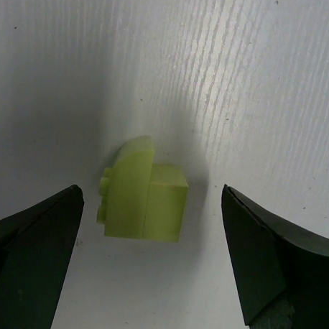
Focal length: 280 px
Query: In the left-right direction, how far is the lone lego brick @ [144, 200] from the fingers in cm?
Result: 0.3 cm left
